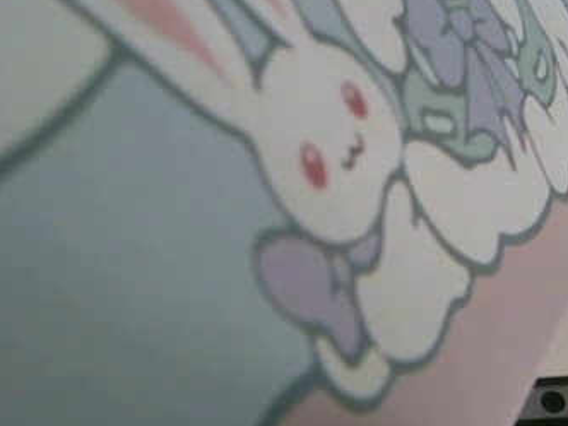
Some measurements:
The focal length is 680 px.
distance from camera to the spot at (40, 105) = 4.7 centimetres
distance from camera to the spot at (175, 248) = 5.2 centimetres
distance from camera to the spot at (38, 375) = 4.5 centimetres
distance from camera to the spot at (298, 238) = 5.9 centimetres
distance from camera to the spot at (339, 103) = 6.4 centimetres
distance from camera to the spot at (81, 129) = 4.9 centimetres
